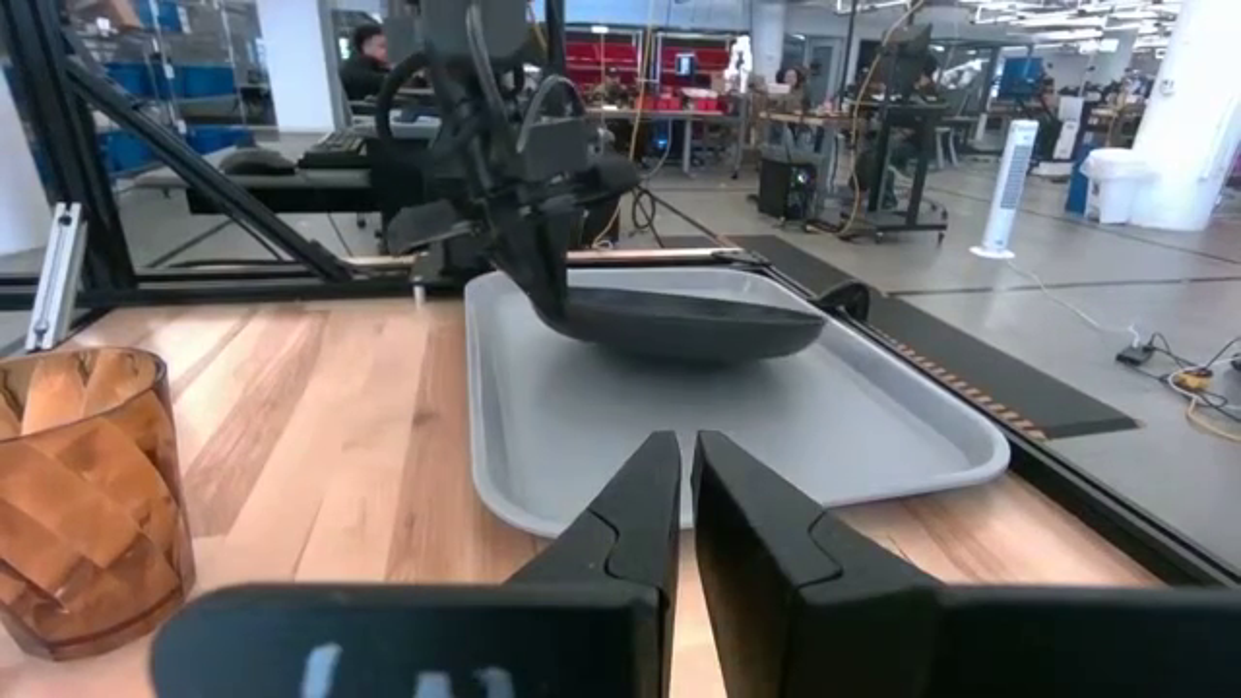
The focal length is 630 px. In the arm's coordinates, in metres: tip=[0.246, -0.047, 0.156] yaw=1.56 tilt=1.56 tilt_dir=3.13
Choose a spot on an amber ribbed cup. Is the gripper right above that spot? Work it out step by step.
Amber ribbed cup: pixel (97, 555)
Where the gripper would land: below the picture
Gap right in the picture ≈ -0.220 m
Gap up in the picture ≈ 0.106 m
Picture right, in the arm's axes = (cos(yaw), sin(yaw)) = (cos(1.56), sin(1.56)) = (0.011, 1.000)
Picture up, in the arm's axes = (-sin(yaw), cos(yaw)) = (-1.000, 0.011)
Move = gap right × picture right + gap up × picture up = -0.220 × (0.011, 1.000) + 0.106 × (-1.000, 0.011) = (-0.108, -0.219) m
Target = tip + move = (0.246, -0.047) + (-0.108, -0.219) = (0.138, -0.266) m
Length of the move = √((-0.108)² + (-0.219)²) = 0.244 m
Lined up (within 0.02 m)? 0.244 ≥ 0.02, so no
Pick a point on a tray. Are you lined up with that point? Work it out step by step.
Tray: pixel (838, 415)
Where the gripper would land: below the picture
Gap right in the picture ≈ 0.144 m
Gap up in the picture ≈ 0.309 m
Picture right, in the arm's axes = (cos(yaw), sin(yaw)) = (cos(1.56), sin(1.56)) = (0.011, 1.000)
Picture up, in the arm's axes = (-sin(yaw), cos(yaw)) = (-1.000, 0.011)
Move = gap right × picture right + gap up × picture up = 0.144 × (0.011, 1.000) + 0.309 × (-1.000, 0.011) = (-0.307, 0.147) m
Target = tip + move = (0.246, -0.047) + (-0.307, 0.147) = (-0.061, 0.100) m
Length of the move = √((-0.307)² + 0.147²) = 0.340 m
Lined up (within 0.02 m)? 0.340 ≥ 0.02, so no
